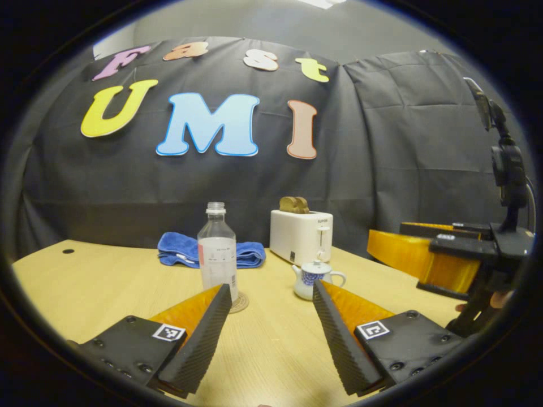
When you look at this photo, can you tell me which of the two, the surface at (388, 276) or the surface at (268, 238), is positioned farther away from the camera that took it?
I think the surface at (268, 238).
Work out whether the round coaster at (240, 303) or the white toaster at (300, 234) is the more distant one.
The white toaster, it's more distant.
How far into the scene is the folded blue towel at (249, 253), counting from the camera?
Roughly 50.9cm.
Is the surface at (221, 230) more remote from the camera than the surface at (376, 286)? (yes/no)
No
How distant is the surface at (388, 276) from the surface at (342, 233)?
Around 37.8cm.
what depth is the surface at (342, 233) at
It's roughly 75.4cm from the lens.
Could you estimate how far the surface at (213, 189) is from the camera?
Looks like 61.1cm.
